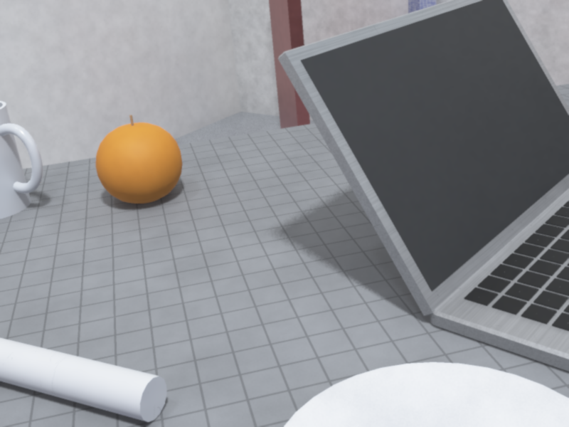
Operator: Which of the spot at pixel (536, 149) and the mug near (13, 169) is the camera farther from?
Robot: mug near (13, 169)
Operator: Which of the spot at pixel (240, 171) and the spot at pixel (553, 223) is the camera farther from?
Robot: spot at pixel (240, 171)
Operator: Which of the spot at pixel (309, 402) and the spot at pixel (260, 186) is the camera farther from?
Robot: spot at pixel (260, 186)
Operator: Which of the spot at pixel (474, 323) and the spot at pixel (261, 159) is the camera farther from?
Robot: spot at pixel (261, 159)
Operator: need distance the mug near (13, 169) to the spot at pixel (553, 223)
Use m. Leave out the unit.
Robot: 0.499
